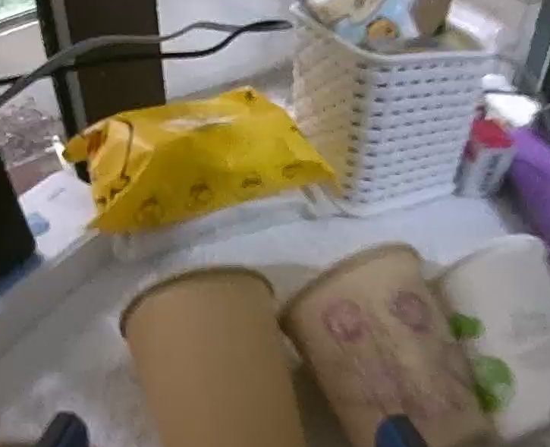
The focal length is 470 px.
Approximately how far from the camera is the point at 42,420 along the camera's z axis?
186 millimetres

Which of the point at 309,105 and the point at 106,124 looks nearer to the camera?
the point at 106,124

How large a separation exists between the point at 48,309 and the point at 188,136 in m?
0.121

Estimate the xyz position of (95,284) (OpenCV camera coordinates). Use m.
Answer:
(-0.102, 0.033, 0.249)

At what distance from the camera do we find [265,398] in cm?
15.5

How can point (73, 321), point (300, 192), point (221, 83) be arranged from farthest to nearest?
point (221, 83), point (300, 192), point (73, 321)

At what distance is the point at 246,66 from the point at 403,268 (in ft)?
6.077

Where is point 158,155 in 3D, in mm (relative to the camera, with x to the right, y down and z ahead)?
(-56, -34, 223)

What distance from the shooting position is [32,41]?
1.347m

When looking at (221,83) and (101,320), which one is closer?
(101,320)

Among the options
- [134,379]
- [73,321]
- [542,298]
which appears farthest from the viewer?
[73,321]

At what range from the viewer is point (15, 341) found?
0.217 metres

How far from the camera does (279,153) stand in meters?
0.254

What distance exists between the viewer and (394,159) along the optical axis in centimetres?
27.2

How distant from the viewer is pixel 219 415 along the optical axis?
0.482ft

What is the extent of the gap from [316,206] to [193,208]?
8.6cm

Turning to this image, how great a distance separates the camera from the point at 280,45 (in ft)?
6.328

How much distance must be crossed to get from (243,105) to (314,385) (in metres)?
0.171

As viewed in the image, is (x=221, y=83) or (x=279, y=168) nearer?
(x=279, y=168)

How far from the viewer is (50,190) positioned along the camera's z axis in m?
0.276

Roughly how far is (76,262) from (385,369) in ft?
0.571

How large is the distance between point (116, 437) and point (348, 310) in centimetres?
11.8

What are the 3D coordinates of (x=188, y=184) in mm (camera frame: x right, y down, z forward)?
(-44, -21, 235)
